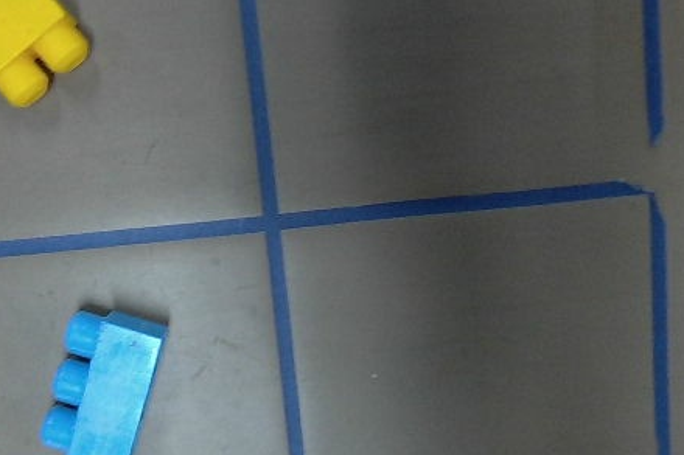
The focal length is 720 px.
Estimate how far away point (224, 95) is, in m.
0.44
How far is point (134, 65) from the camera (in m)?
0.44
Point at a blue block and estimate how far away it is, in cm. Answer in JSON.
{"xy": [103, 384], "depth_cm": 43.4}
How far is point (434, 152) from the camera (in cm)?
44.5
